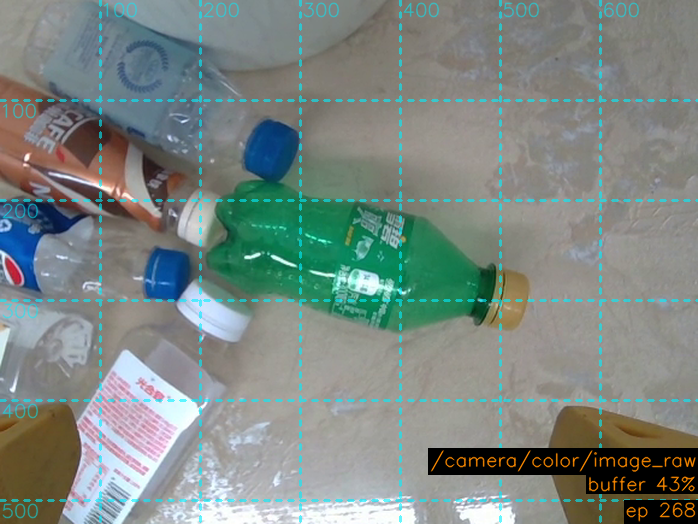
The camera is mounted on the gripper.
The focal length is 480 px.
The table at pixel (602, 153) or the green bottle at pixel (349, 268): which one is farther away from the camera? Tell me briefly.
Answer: the table
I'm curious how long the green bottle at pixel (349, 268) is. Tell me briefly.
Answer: Roughly 13.4 cm at its longest.
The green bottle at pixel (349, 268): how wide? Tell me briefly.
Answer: 5.7 cm
